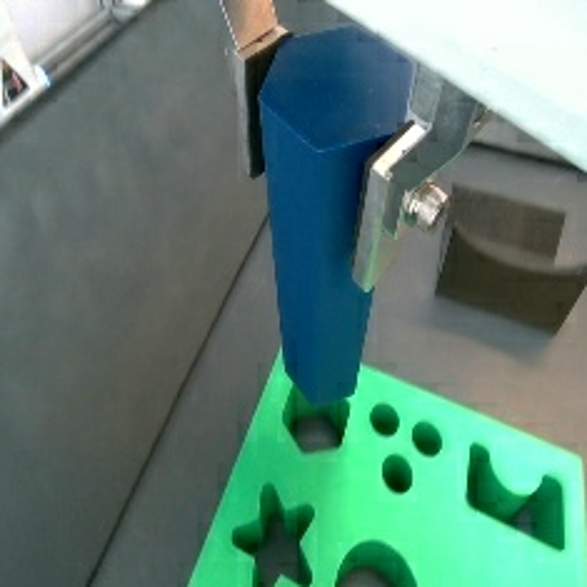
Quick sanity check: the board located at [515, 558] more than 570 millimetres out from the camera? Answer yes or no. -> no
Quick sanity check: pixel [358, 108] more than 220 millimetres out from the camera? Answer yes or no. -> no
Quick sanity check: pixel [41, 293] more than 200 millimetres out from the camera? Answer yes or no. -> yes
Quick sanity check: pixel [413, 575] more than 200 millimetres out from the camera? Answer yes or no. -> yes
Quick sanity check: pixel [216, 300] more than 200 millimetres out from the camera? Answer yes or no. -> yes
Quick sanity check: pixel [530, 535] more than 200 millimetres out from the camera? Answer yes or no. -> yes
